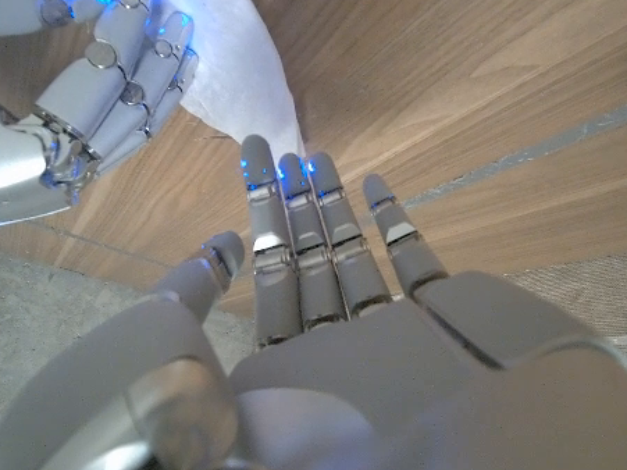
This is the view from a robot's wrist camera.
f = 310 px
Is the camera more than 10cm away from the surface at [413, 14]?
Yes.
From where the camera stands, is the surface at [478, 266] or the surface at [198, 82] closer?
The surface at [198, 82].
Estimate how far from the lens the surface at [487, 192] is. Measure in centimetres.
32.1cm.
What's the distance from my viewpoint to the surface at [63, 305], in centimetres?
66.7cm.
